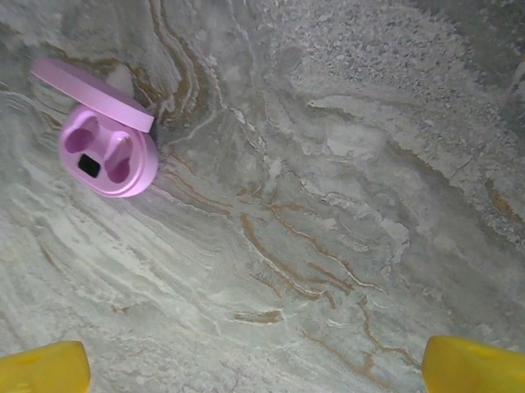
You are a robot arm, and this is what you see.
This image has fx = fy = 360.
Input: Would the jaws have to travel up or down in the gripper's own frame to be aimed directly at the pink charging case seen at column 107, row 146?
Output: Up
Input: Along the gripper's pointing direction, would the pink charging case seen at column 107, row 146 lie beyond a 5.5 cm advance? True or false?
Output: True
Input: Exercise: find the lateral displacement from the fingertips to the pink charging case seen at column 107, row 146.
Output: 7.4 cm to the left
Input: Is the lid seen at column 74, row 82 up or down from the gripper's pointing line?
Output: Up
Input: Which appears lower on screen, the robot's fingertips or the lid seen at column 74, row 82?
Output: The robot's fingertips
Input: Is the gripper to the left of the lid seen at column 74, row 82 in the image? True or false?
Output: False
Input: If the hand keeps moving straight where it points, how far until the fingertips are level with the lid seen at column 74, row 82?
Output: Around 8.5 cm
